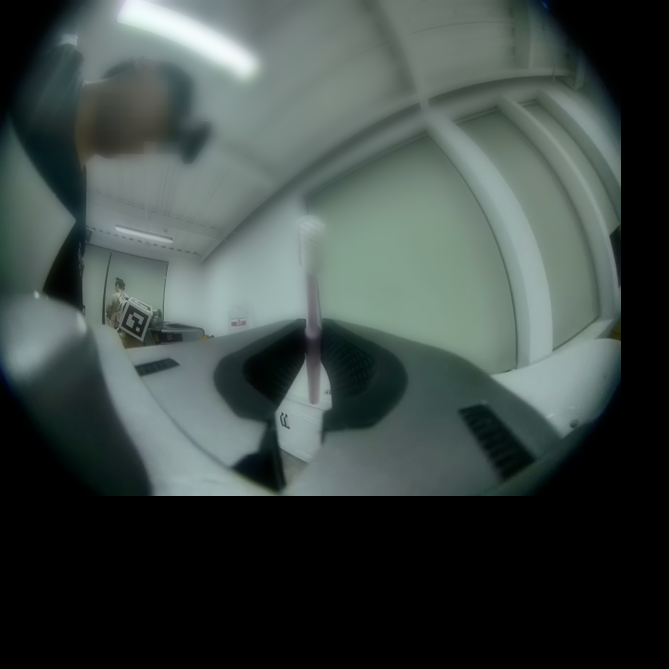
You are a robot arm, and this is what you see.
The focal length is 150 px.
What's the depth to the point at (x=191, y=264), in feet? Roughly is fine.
12
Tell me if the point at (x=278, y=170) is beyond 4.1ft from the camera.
Yes
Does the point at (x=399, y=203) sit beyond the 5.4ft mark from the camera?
No
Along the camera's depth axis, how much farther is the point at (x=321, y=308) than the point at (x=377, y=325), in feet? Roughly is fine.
1
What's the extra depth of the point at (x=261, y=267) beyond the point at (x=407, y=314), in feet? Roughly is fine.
3
